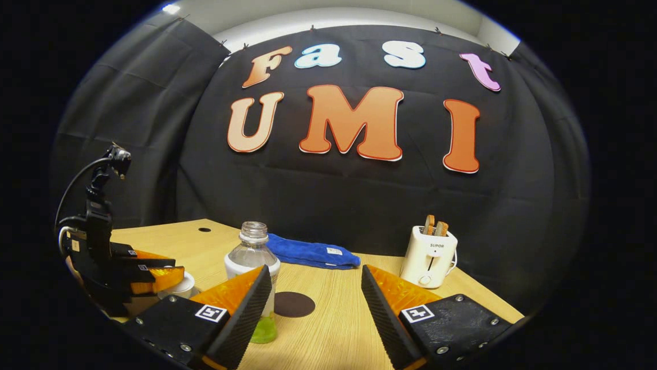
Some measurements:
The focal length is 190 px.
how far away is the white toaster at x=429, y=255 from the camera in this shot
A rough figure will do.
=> approximately 34 cm
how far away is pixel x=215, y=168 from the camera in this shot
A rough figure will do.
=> approximately 77 cm
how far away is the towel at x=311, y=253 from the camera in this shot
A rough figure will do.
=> approximately 52 cm
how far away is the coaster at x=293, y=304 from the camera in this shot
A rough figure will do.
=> approximately 29 cm
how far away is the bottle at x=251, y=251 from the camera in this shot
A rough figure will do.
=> approximately 16 cm
